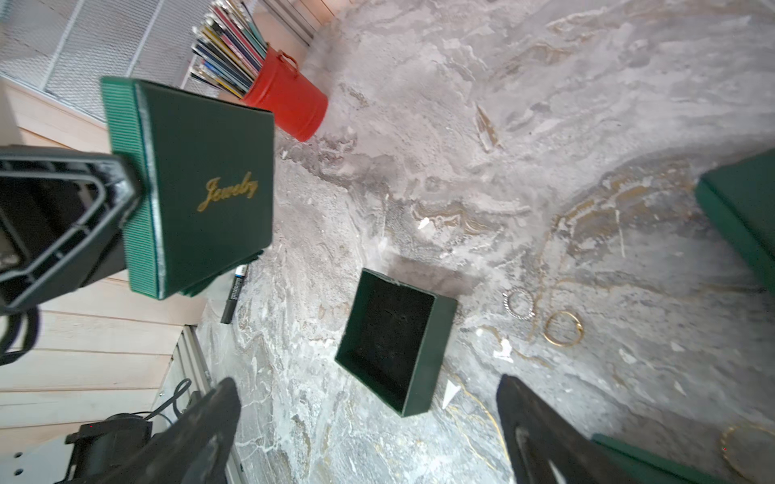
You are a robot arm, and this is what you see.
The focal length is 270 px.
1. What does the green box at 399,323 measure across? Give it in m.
0.09 metres, roughly.
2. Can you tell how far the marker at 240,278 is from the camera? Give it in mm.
494 millimetres from the camera.
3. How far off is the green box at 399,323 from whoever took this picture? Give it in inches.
Somewhere near 9 inches.
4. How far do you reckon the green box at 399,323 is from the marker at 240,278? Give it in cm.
Close to 38 centimetres.
